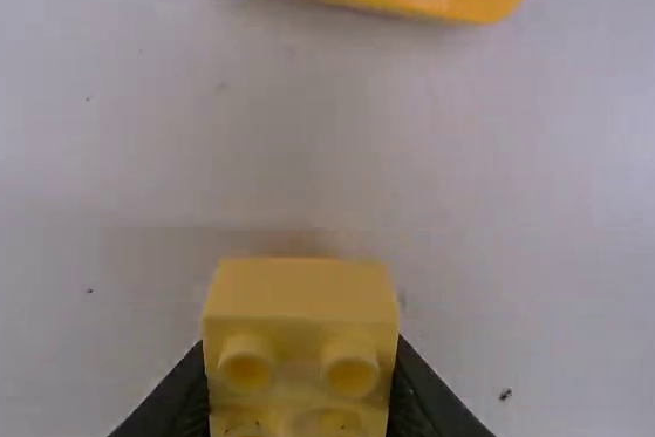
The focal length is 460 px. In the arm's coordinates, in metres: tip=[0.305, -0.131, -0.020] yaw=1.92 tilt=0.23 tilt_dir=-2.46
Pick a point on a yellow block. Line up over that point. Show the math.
Yellow block: at (299, 307)
Spot straight below the gripper: (299, 360)
Offset right in the image ≈ 0.001 m
Offset up in the image ≈ 0.019 m
Image right, in the arm's axes = (cos(yaw), sin(yaw)) = (cos(1.92), sin(1.92)) = (-0.342, 0.940)
Image up, in the arm's axes = (-sin(yaw), cos(yaw)) = (-0.940, -0.342)
Move = offset right × image right + offset up × image up = 0.001 × (-0.342, 0.940) + 0.019 × (-0.940, -0.342) = (-0.018, -0.006) m
Target = tip + move = (0.305, -0.131) + (-0.018, -0.006) = (0.287, -0.137) m
Distance to move = √((-0.018)² + (-0.006)²) = 0.019 m
Already lined up (within 0.02 m)? 0.019 < 0.02, so yes
